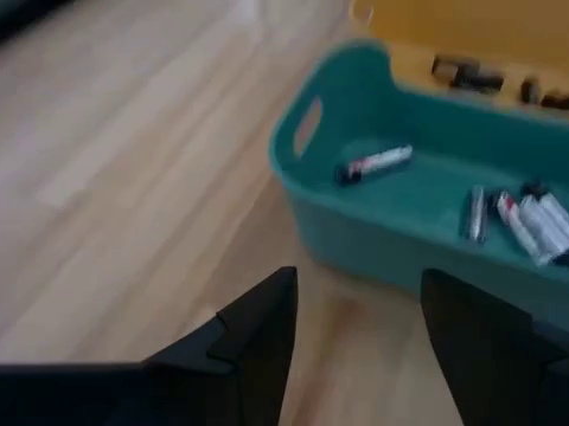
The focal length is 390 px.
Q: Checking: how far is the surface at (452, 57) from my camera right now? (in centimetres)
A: The distance from the camera to the surface at (452, 57) is 26.5 centimetres.
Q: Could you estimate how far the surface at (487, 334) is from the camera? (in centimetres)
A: The surface at (487, 334) sits 6.7 centimetres from the camera.
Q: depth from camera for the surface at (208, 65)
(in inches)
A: Measured from the camera, the surface at (208, 65) is 11.0 inches away.
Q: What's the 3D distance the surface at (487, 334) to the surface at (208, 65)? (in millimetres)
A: A straight line from the surface at (487, 334) to the surface at (208, 65) would be 263 millimetres long.
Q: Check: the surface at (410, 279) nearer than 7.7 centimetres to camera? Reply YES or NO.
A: NO.
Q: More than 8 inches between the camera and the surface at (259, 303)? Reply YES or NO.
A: NO.
